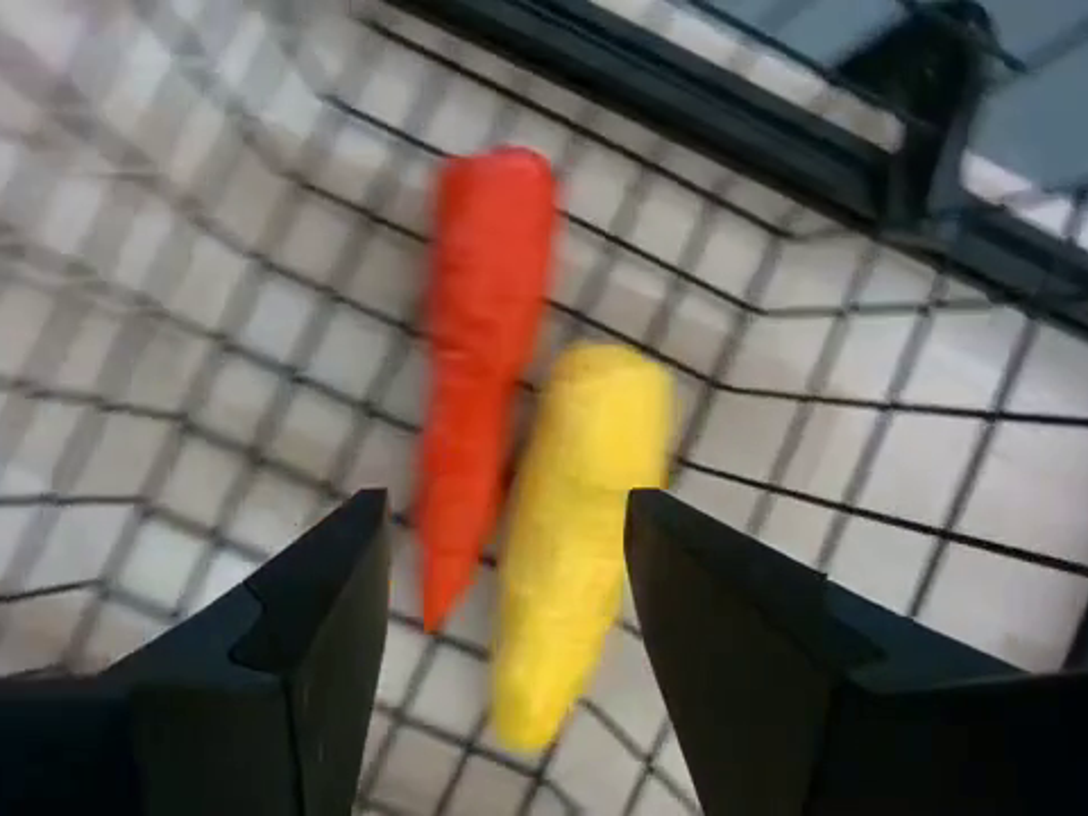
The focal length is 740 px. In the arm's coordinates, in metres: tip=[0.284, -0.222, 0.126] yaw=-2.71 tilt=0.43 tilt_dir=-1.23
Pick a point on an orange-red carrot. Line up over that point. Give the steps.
Orange-red carrot: pixel (497, 184)
Where the gripper would land: (475, 489)
Gap right in the image ≈ 0.005 m
Gap up in the image ≈ 0.087 m
Image right, in the arm's axes = (cos(yaw), sin(yaw)) = (cos(-2.71), sin(-2.71)) = (-0.908, -0.418)
Image up, in the arm's axes = (-sin(yaw), cos(yaw)) = (0.418, -0.908)
Move = gap right × image right + gap up × image up = 0.005 × (-0.908, -0.418) + 0.087 × (0.418, -0.908) = (0.032, -0.081) m
New position = tip + move = (0.284, -0.222) + (0.032, -0.081) = (0.316, -0.303) m
Distance to move = √(0.032² + (-0.081)²) = 0.087 m
Lined up already (within 0.02 m)? 0.087 ≥ 0.02, so no
